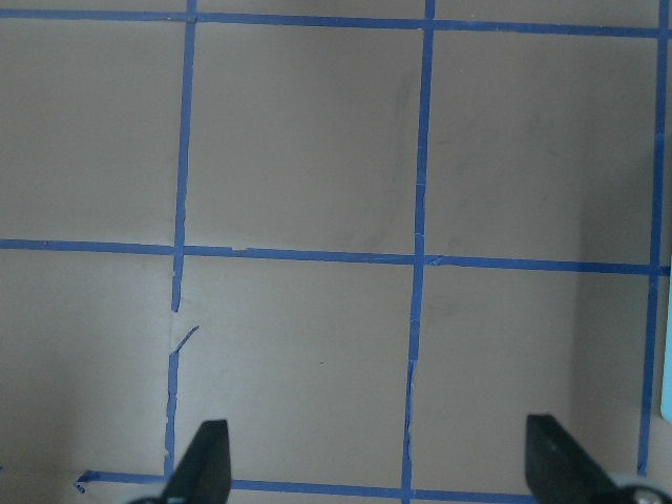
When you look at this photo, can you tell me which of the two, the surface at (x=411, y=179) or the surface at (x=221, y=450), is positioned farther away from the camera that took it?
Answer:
the surface at (x=411, y=179)
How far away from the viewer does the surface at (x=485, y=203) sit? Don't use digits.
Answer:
four hundred ninety-two millimetres
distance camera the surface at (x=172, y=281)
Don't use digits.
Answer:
five hundred millimetres
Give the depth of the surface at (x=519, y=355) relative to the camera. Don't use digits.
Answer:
four hundred ninety-three millimetres
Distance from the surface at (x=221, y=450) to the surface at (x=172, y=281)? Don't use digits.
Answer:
three hundred ninety-two millimetres
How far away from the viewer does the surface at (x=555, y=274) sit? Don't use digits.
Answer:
four hundred ninety-one millimetres
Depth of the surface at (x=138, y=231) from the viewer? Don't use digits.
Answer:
five hundred millimetres
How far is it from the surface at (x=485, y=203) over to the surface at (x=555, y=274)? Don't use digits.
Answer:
one hundred two millimetres
